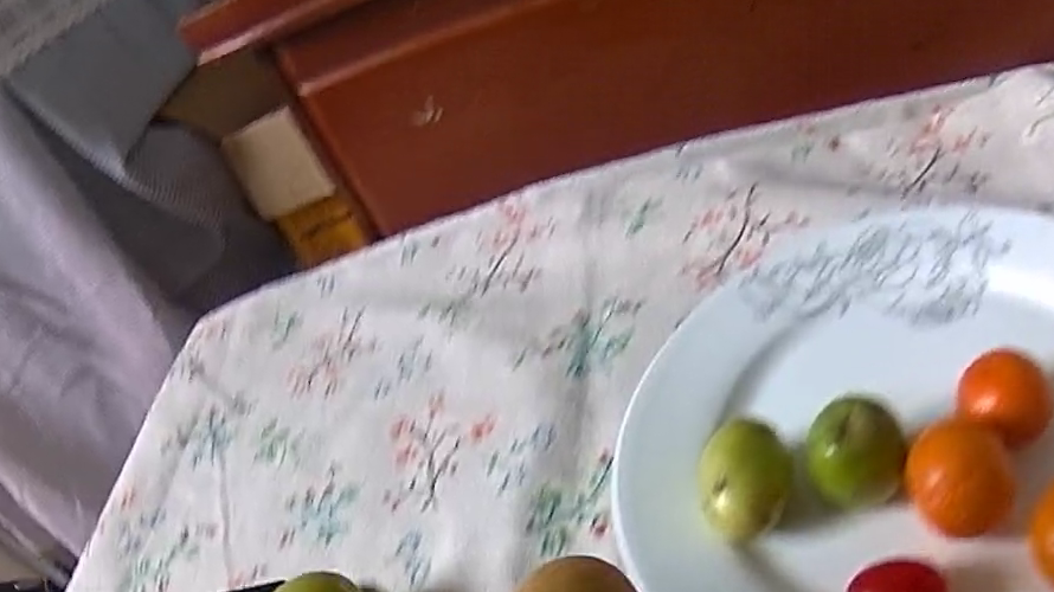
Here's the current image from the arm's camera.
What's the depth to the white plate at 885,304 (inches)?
11.7 in, roughly.
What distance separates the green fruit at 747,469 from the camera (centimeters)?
Depth: 24.2 cm.
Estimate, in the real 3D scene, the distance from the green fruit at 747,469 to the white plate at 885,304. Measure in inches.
About 3.9 in, straight-line.
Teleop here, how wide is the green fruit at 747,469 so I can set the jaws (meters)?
About 0.027 m across.
